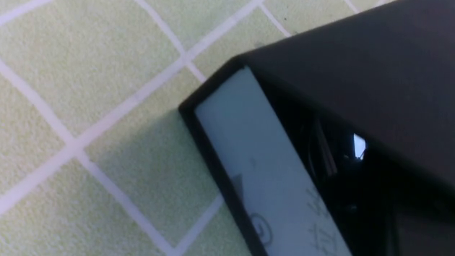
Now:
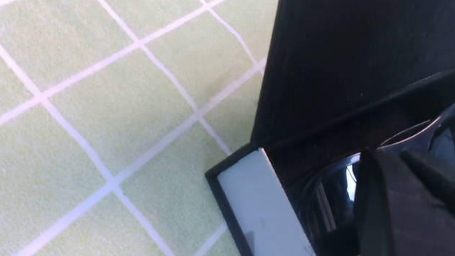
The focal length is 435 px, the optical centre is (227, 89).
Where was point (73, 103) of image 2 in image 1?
[15, 42]
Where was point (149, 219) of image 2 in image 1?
[126, 191]
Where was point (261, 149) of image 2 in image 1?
moved
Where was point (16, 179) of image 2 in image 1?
out of view
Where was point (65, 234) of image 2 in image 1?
[9, 216]
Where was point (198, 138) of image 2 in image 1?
[186, 87]
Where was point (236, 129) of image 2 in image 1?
hidden
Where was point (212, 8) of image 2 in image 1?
out of view
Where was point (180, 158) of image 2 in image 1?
[164, 112]
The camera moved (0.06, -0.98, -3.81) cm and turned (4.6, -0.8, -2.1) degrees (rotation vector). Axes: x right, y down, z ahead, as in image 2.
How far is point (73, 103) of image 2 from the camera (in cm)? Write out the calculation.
Same point in image 1: (15, 42)
Lens distortion: small
Without the rotation = (15, 42) rotated by (-4.6, 0.8, 2.1) degrees = (25, 70)
Parallax in x = 25 − 73 = -48 px
Pixels from centre = 25 − 227 = -202 px
Depth = (focal length × move right − pixels from centre × move ahead) ÷ parallax = (435 × 0.06 − (-202) × (-3.81)) ÷ (-48) = (26.1 − 769.62) ÷ (-48) = -743.52 ÷ (-48) = 15.5 cm
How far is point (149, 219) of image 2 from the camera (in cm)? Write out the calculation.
Same point in image 1: (126, 191)
Lens distortion: small
Without the rotation = (126, 191) rotated by (-4.6, 0.8, 2.1) degrees = (126, 224)
Parallax in x = 126 − 149 = -23 px
Pixels from centre = 126 − 227 = -101 px
Depth = (focal length × move right − pixels from centre × move ahead) ÷ parallax = (435 × 0.06 − (-101) × (-3.81)) ÷ (-23) = (26.1 − 384.81) ÷ (-23) = -358.71 ÷ (-23) = 15.6 cm
